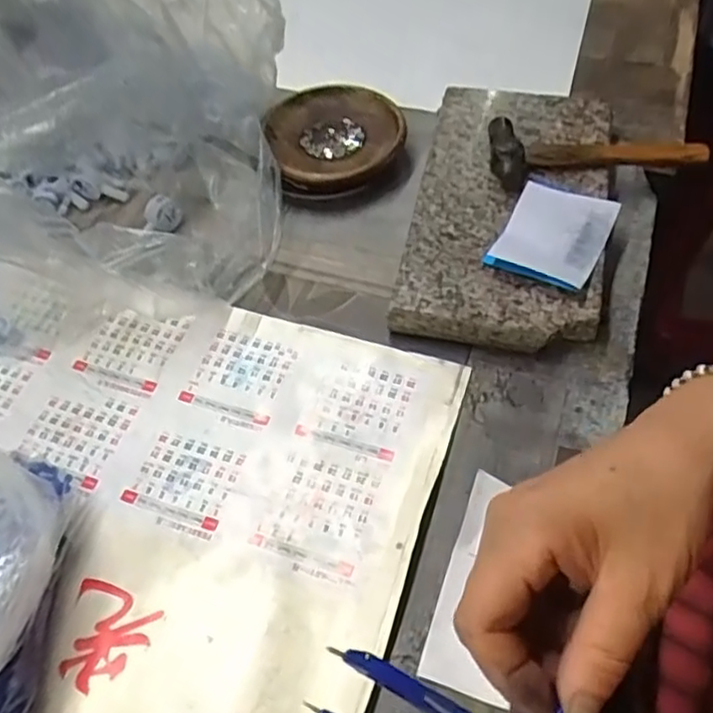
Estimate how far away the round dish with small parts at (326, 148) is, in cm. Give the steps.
Opposite edges: (263, 131), (407, 131)
Actual size across the view ~ 11.6 cm
Size in the image = 407 - 263 = 144 px
Focal length ~ 660 px
Distance from the camera = focal length * actual size / size in the image = 660 * 11.6 / 144 = 53.2 cm
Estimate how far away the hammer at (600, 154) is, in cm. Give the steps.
Opposite edges: (487, 127), (709, 158)
Actual size across the view ~ 16.4 cm
Size in the image = sqrt((709 - 487)**2 + (158 - 127)**2) = 224 px
Distance from the camera = focal length * actual size / size in the image = 660 * 16.4 / 224 = 48.3 cm
